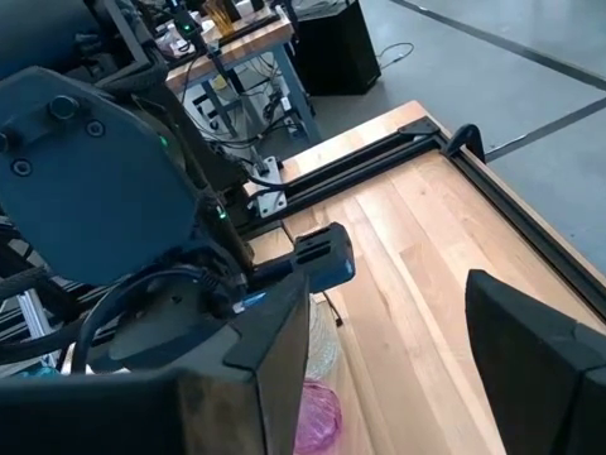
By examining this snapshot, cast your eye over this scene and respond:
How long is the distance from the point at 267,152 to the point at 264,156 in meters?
0.034

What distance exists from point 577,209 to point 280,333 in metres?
1.703

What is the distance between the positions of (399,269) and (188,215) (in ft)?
1.359

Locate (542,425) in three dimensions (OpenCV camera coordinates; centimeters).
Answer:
(4.1, 3.4, 6.6)

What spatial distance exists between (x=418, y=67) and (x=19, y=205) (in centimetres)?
294.9

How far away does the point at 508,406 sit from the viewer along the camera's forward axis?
0.255 ft

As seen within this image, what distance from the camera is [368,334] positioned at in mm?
489

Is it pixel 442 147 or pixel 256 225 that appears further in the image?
pixel 256 225

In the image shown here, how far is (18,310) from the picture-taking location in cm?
82.7

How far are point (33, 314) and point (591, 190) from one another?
5.709 feet

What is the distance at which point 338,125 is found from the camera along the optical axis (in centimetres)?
257.6

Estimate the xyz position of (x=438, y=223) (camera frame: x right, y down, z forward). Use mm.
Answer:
(194, -6, 569)

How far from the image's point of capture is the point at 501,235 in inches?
19.87

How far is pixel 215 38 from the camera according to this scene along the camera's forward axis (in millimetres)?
1841

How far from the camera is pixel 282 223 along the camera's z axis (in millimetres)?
720

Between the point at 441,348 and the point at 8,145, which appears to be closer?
the point at 8,145

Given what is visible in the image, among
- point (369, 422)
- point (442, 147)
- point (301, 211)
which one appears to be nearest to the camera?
point (369, 422)

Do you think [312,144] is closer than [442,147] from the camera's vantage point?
No

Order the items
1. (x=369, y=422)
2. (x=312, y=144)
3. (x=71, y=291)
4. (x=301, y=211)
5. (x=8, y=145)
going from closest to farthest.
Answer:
1. (x=8, y=145)
2. (x=369, y=422)
3. (x=301, y=211)
4. (x=71, y=291)
5. (x=312, y=144)

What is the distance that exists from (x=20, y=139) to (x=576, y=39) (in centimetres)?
287.2

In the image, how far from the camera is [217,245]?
0.246m

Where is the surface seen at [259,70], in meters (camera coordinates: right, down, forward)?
(-0.291, -1.074, 2.826)

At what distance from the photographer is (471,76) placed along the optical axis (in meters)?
2.383
